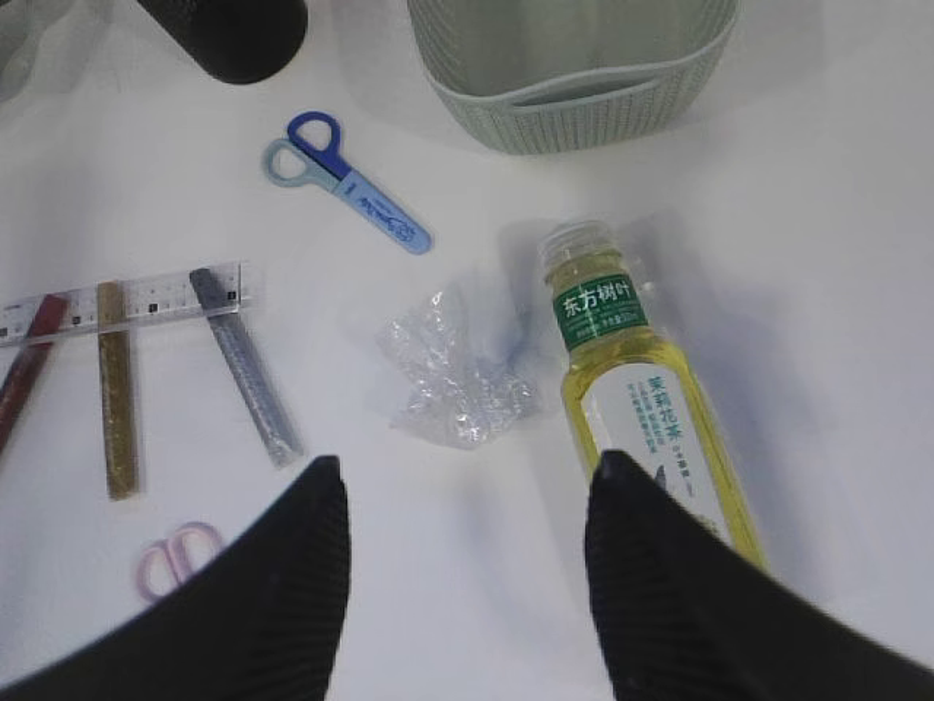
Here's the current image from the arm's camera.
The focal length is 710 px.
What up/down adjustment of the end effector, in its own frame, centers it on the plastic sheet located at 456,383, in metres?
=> 0.117 m down.
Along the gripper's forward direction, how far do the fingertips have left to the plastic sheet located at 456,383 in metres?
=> 0.242 m.
